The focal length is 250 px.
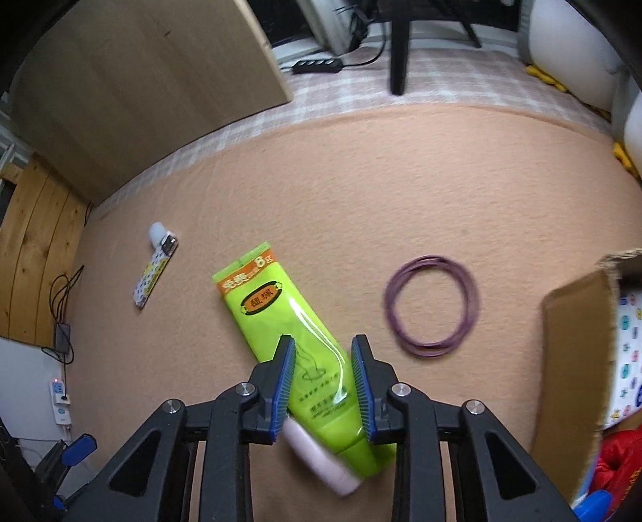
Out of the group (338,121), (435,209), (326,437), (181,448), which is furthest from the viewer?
(338,121)

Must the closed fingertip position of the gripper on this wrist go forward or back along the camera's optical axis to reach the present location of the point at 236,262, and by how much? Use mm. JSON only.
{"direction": "forward", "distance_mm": 32}

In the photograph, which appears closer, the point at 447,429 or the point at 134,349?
the point at 447,429

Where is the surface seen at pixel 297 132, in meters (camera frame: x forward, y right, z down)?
(0.201, -0.023, -0.135)

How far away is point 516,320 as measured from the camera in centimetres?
10.8

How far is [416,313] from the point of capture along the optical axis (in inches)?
5.15

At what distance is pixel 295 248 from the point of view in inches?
6.60

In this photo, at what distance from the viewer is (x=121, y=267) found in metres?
0.259

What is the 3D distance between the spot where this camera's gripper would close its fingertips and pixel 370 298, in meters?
0.039

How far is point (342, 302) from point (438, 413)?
0.292 ft

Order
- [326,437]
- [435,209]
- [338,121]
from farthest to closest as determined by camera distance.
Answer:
[338,121], [435,209], [326,437]

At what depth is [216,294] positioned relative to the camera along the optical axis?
182 mm

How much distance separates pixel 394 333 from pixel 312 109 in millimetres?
220

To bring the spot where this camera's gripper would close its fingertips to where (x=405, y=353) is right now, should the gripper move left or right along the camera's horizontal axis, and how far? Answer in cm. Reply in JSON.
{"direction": "right", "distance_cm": 4.4}

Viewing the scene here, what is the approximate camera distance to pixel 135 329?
0.214m

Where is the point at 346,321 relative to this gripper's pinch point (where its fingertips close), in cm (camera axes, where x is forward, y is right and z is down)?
(1.4, 1.3, -1.2)

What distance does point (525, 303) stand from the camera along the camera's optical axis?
109 millimetres

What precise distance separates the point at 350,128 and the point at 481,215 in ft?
0.417

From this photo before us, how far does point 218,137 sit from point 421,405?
0.327m

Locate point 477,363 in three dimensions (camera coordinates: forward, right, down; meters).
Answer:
(0.111, 0.085, 0.046)

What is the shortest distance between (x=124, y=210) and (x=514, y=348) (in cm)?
51.0

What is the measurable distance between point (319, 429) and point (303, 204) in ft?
0.479

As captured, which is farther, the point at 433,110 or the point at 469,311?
the point at 433,110

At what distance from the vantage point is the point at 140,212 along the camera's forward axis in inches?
10.82

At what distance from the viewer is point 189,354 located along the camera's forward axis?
178mm

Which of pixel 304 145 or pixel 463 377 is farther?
pixel 304 145

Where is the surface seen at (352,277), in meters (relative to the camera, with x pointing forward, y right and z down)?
(0.149, 0.018, -0.001)
